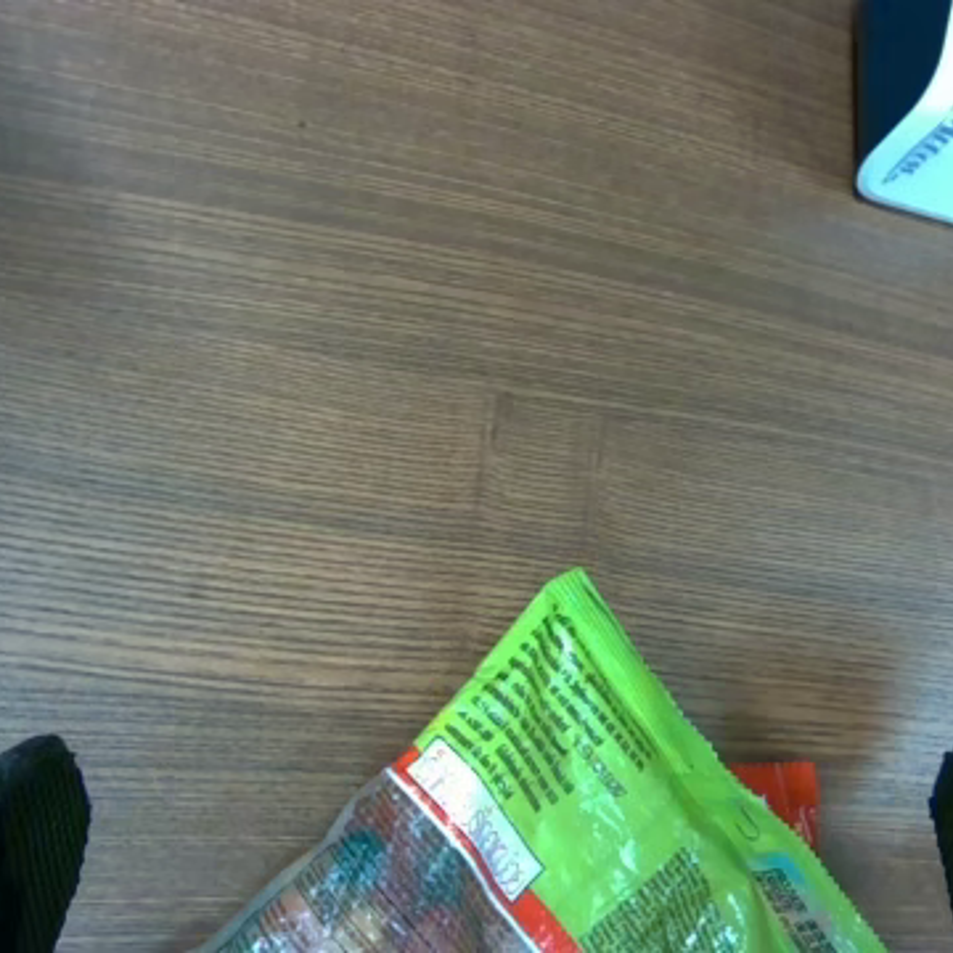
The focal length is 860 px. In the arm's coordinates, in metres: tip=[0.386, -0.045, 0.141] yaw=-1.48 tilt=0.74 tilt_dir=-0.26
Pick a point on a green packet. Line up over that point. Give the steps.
Green packet: pixel (557, 832)
Where the gripper would land: (346, 722)
Offset right in the image ≈ 0.054 m
Offset up in the image ≈ -0.028 m
Image right, in the arm's axes = (cos(yaw), sin(yaw)) = (cos(-1.48), sin(-1.48)) = (0.091, -0.996)
Image up, in the arm's axes = (-sin(yaw), cos(yaw)) = (0.996, 0.091)
Move = offset right × image right + offset up × image up = 0.054 × (0.091, -0.996) + (-0.028) × (0.996, 0.091) = (-0.023, -0.056) m
New position = tip + move = (0.386, -0.045) + (-0.023, -0.056) = (0.363, -0.101) m
Length of the move = √((-0.023)² + (-0.056)²) = 0.061 m
Lined up before the move (within 0.02 m)? 0.061 ≥ 0.02, so no
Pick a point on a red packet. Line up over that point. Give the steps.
Red packet: pixel (782, 779)
Where the gripper would land: (346, 722)
Offset right in the image ≈ 0.137 m
Offset up in the image ≈ -0.018 m
Image right, in the arm's axes = (cos(yaw), sin(yaw)) = (cos(-1.48), sin(-1.48)) = (0.091, -0.996)
Image up, in the arm's axes = (-sin(yaw), cos(yaw)) = (0.996, 0.091)
Move = offset right × image right + offset up × image up = 0.137 × (0.091, -0.996) + (-0.018) × (0.996, 0.091) = (-0.005, -0.138) m
New position = tip + move = (0.386, -0.045) + (-0.005, -0.138) = (0.381, -0.183) m
Length of the move = √((-0.005)² + (-0.138)²) = 0.138 m
Lined up before the move (within 0.02 m)? 0.138 ≥ 0.02, so no
